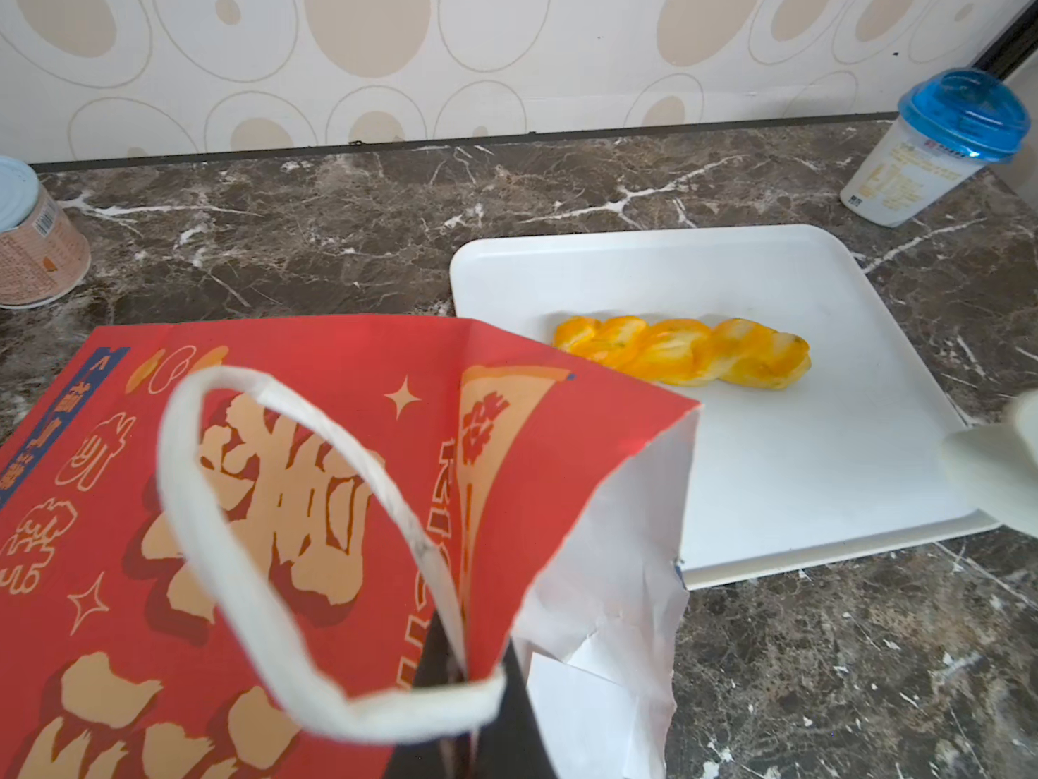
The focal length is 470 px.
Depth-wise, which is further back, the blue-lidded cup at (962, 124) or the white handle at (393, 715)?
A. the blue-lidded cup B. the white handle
A. the blue-lidded cup
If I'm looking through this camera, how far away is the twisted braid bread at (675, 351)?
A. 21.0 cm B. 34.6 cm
B. 34.6 cm
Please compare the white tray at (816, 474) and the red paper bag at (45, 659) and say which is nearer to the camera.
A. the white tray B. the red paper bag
B. the red paper bag
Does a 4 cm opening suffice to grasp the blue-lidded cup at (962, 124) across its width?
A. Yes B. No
B. No
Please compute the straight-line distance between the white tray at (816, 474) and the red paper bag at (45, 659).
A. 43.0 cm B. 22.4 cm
A. 43.0 cm
